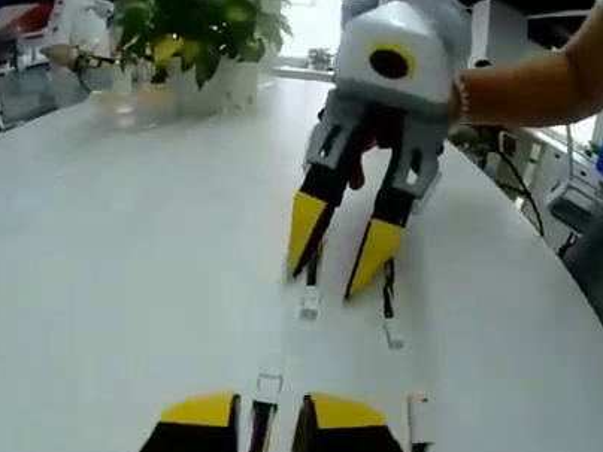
**Pick the farther one: the potted plant at x=199, y=26 or the white round table at x=72, y=311.**
The potted plant, it's more distant.

**How do the spot at pixel x=121, y=316 and the spot at pixel x=539, y=269 compare, which is closer to the camera?**
It looks like the spot at pixel x=121, y=316 is nearer.

**Report the depth value at the spot at pixel x=157, y=319. A rough figure will do.**
I'd estimate 15 cm.

**which is nearer, the spot at pixel x=152, y=358 or the spot at pixel x=399, y=312**
The spot at pixel x=152, y=358 is closest.

**What's the range from the camera to the spot at pixel x=163, y=185? A rough figure will do.**
About 30 cm from the camera.

**Taking depth into account, what's the distance between the spot at pixel x=152, y=358 and the white round table at x=72, y=311? A rough figure will do.**
Close to 7 cm.

**Can you measure the potted plant at x=199, y=26 to the spot at pixel x=121, y=316? A rough figure will do.**
About 53 cm apart.

**So how far is the spot at pixel x=157, y=319 from the spot at pixel x=435, y=18? A rough figure will do.**
Just about 24 cm.

